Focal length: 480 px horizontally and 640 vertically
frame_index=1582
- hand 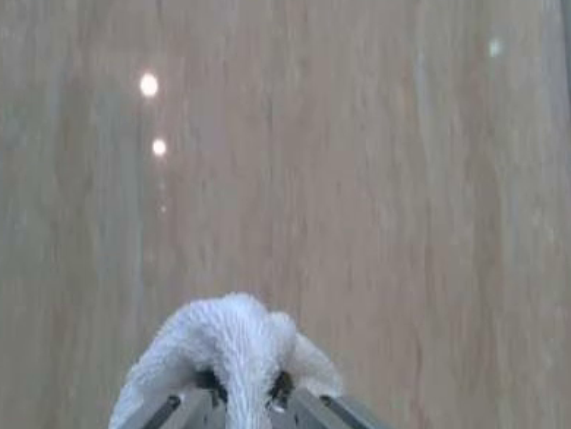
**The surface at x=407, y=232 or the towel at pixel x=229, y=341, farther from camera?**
The surface at x=407, y=232 is further.

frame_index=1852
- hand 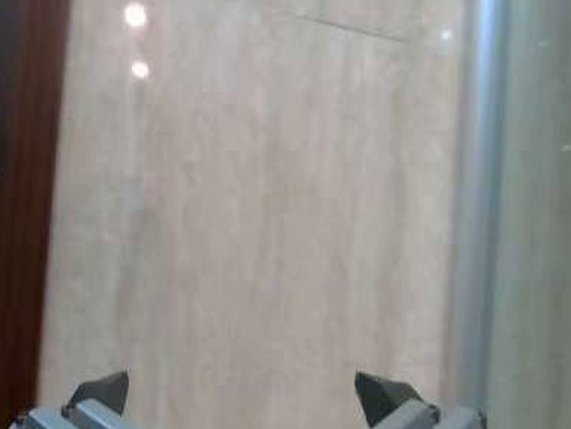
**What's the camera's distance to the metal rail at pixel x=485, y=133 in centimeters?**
It's roughly 59.5 cm from the lens.

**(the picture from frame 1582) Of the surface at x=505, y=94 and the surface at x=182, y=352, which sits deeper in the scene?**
That would be the surface at x=505, y=94.

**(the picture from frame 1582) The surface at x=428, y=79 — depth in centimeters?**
I'd say 37.0 cm.

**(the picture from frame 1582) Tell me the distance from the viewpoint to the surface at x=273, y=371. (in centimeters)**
About 18.4 cm.

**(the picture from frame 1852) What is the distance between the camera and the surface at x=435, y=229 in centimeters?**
Roughly 60.0 cm.

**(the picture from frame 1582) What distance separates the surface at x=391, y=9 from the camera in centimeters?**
37.4 cm.

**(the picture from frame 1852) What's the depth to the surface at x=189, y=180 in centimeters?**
I'd say 52.8 cm.

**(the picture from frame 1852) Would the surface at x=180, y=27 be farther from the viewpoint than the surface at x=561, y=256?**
No

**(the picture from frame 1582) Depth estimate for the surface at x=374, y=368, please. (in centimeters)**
It's about 32.5 cm away.

